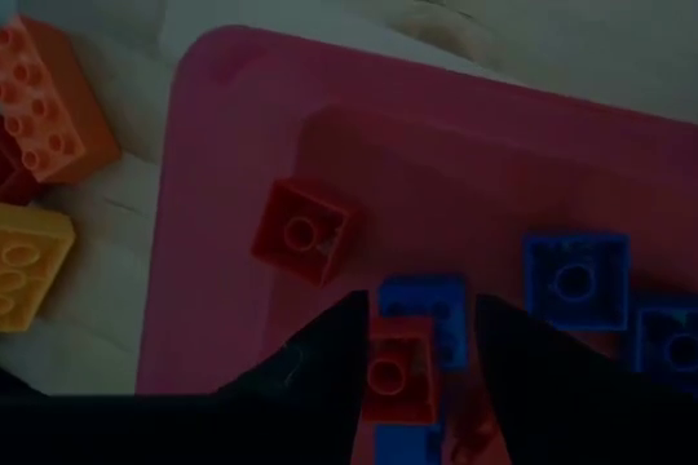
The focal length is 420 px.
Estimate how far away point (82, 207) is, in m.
0.21
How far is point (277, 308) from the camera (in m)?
0.19
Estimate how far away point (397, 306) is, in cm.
15.6
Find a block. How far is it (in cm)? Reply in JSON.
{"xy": [22, 237], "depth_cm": 18.6}
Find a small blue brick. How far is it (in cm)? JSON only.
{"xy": [577, 264], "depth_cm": 14.0}
